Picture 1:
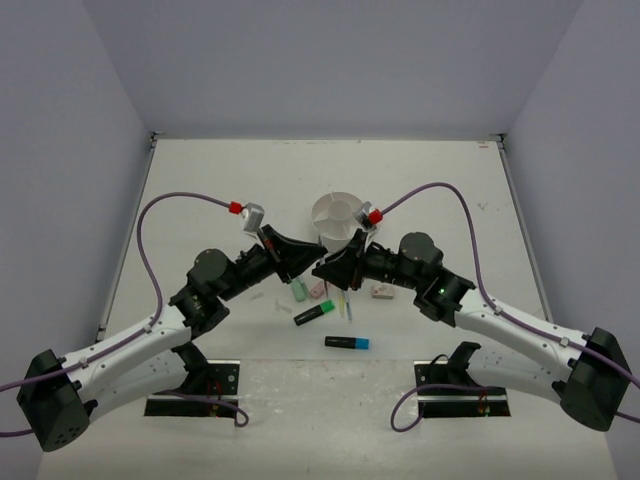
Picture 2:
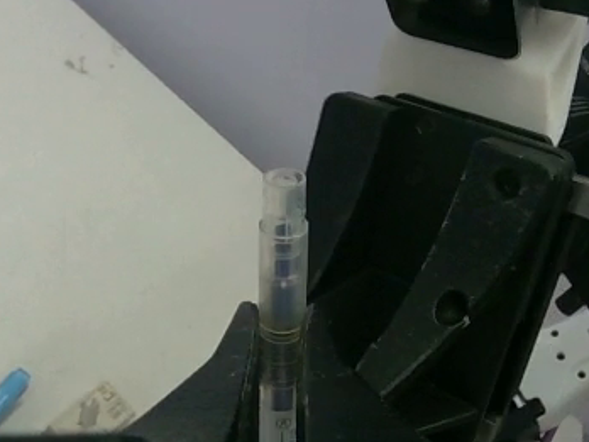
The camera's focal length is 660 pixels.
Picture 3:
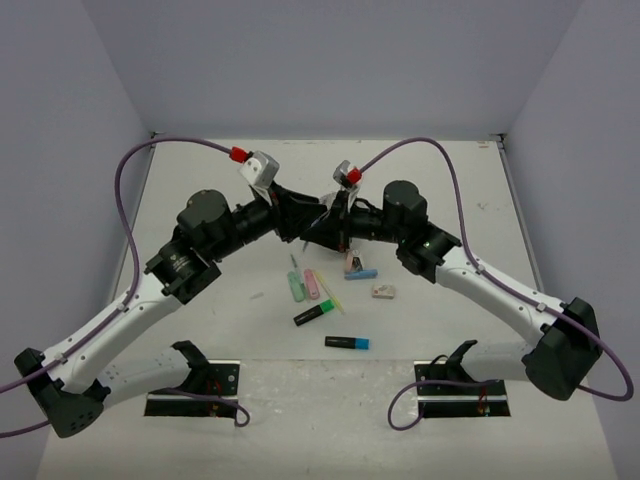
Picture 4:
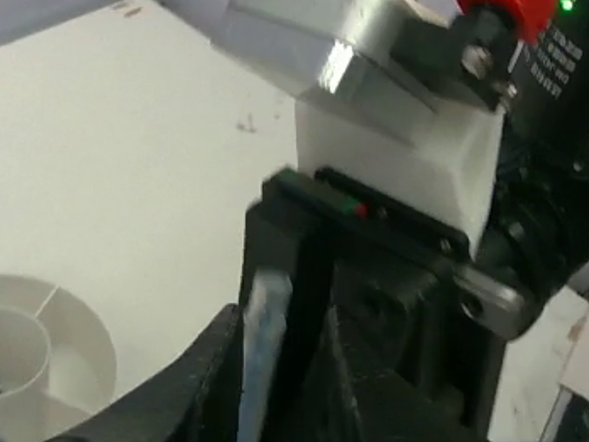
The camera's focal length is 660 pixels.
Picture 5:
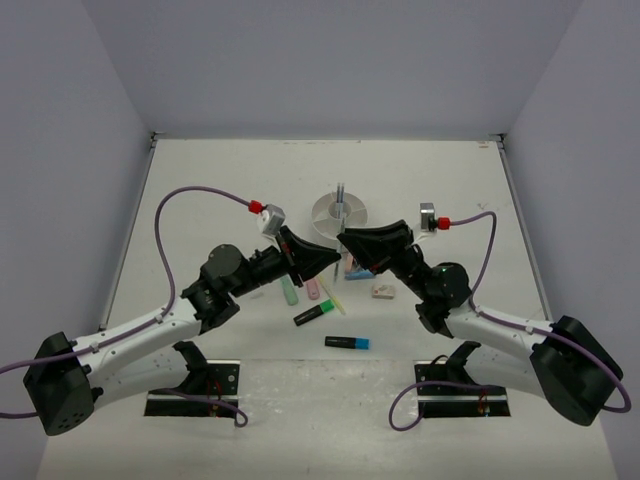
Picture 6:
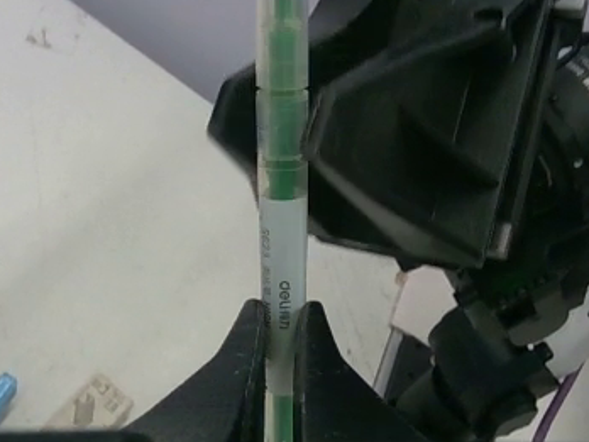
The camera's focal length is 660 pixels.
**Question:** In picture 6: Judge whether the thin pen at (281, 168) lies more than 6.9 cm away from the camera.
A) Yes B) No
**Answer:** A

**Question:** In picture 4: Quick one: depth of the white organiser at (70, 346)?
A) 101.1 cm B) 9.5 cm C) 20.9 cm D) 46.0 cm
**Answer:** D

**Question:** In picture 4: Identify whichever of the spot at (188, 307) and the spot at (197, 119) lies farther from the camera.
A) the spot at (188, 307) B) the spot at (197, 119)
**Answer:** B

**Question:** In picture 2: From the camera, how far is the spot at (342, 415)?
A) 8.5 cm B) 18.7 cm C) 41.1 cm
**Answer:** A

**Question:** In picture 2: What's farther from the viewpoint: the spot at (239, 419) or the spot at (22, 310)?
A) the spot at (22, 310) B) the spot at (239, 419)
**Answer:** A

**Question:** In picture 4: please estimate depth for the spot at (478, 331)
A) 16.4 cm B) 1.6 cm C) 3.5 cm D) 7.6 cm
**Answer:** A

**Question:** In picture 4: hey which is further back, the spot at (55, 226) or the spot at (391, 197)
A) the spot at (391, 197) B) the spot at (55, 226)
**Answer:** B

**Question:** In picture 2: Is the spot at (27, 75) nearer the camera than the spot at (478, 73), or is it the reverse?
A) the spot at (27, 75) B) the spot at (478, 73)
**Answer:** B

